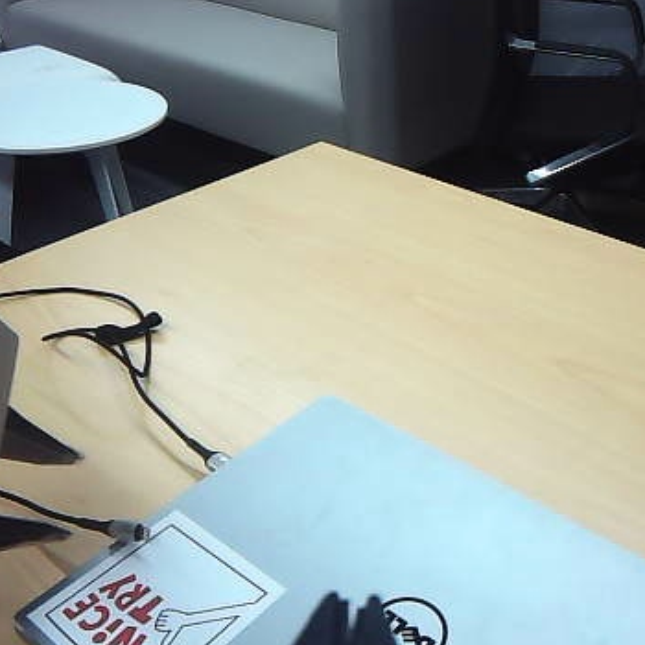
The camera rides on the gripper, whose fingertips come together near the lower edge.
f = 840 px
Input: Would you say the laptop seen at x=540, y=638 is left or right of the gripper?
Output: Right.
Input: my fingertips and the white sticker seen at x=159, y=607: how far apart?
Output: Approximately 37.0 cm.
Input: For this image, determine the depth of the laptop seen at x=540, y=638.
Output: Approximately 41.2 cm.
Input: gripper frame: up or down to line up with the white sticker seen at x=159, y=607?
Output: Down.
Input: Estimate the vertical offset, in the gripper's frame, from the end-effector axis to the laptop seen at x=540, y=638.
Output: 27.3 cm down.
